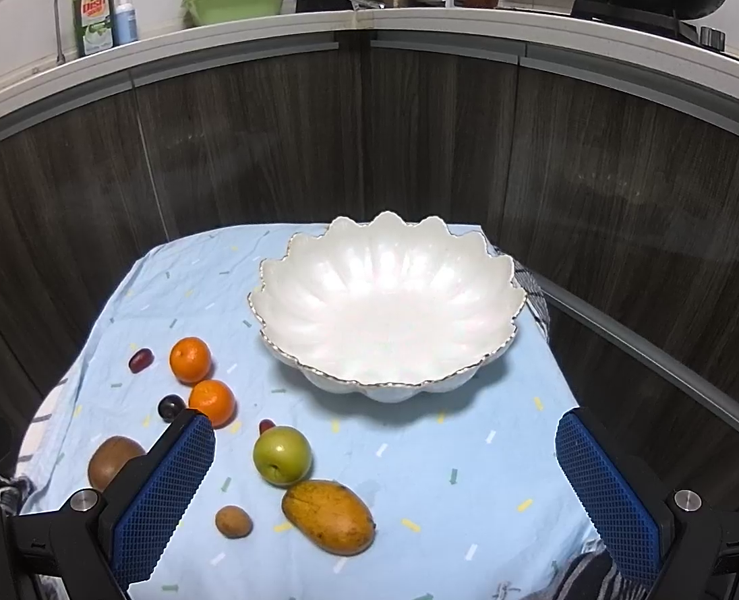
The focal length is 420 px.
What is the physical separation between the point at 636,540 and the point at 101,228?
78.4 centimetres

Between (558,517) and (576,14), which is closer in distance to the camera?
(558,517)

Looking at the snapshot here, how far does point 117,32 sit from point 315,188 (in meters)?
0.71

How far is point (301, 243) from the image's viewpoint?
504mm

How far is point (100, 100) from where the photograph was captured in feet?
1.66

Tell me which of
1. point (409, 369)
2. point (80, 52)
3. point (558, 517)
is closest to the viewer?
point (558, 517)

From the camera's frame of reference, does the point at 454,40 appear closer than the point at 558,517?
No

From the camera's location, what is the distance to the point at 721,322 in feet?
1.24

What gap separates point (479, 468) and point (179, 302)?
420 millimetres

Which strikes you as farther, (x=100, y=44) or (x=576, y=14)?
(x=100, y=44)

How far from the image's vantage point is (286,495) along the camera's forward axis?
293 mm

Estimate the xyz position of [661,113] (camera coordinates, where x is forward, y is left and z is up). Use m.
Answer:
(0.350, -0.330, 0.210)

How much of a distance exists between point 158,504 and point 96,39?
114.4 centimetres

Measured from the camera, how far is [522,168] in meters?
0.56

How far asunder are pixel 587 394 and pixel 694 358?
0.21m

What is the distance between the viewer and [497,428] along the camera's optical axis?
355 millimetres

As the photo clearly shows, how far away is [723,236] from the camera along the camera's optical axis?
1.122 ft

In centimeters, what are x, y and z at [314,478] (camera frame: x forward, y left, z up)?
(32.5, 4.7, -15.0)

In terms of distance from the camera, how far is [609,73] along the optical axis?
38.2cm

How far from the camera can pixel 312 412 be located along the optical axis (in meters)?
0.38

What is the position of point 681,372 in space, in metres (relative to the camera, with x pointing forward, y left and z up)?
(0.451, -0.430, -0.104)

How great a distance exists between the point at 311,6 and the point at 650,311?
3.900 ft

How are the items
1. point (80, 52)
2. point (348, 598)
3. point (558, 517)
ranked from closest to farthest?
1. point (348, 598)
2. point (558, 517)
3. point (80, 52)
